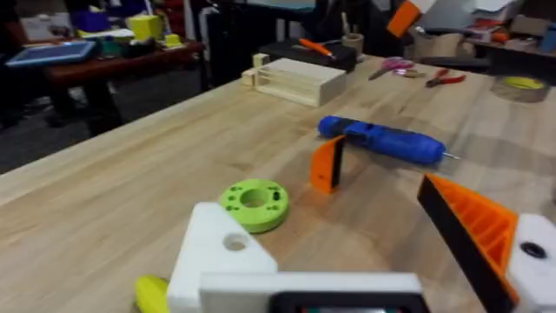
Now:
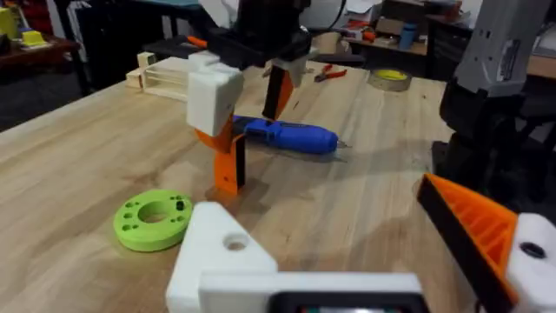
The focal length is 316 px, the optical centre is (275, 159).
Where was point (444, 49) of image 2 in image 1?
out of view
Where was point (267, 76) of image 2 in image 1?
[373, 79]
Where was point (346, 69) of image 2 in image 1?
[465, 75]
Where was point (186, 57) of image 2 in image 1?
[296, 59]
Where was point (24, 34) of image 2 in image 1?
[166, 37]
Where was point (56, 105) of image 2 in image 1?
[182, 97]
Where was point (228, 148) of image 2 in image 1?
[325, 148]
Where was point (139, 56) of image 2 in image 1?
[254, 56]
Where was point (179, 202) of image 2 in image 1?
[276, 192]
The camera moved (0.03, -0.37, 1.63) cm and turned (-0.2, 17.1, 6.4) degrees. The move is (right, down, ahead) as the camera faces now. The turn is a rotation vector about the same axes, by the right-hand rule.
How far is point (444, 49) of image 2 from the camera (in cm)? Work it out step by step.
In image 1: out of view, so can't triangulate
Depth by eye ≈ 135.5 cm
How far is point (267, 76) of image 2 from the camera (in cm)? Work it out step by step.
In image 1: (373, 79)
Lens distortion: small
Without the rotation = (373, 79) rotated by (0.2, -17.1, -6.4) degrees = (267, 76)
Disparity in x = 267 - 267 = 0 px, too small to triangulate
Depth by eye ≈ 84.1 cm
